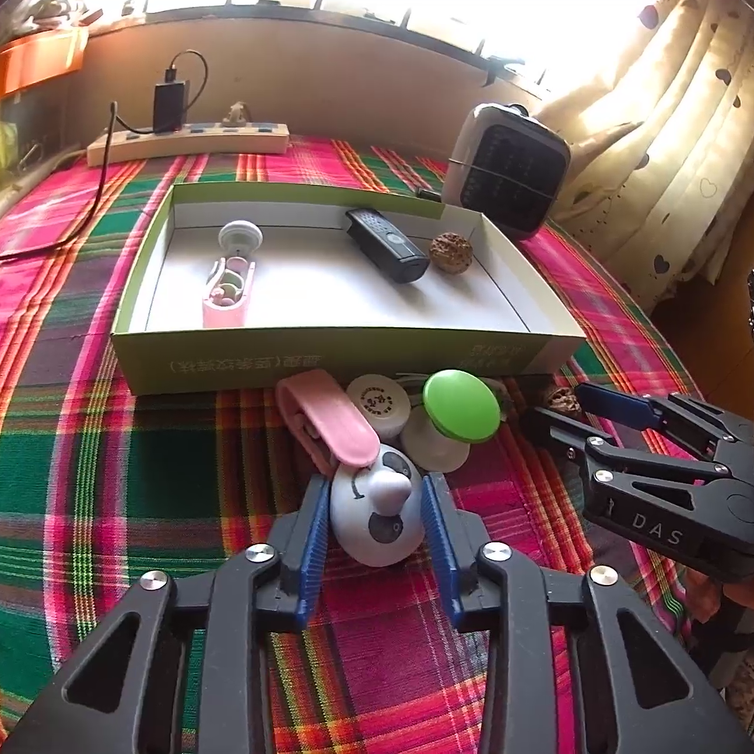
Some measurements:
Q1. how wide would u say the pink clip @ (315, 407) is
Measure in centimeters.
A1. 2.5 centimeters.

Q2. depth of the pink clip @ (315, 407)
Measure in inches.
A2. 4.9 inches.

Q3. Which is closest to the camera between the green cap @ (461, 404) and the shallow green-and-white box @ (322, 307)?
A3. The green cap.

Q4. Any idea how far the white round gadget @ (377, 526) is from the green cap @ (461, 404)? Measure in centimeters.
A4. 5.6 centimeters.

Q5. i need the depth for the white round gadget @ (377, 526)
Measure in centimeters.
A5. 10.9 centimeters.

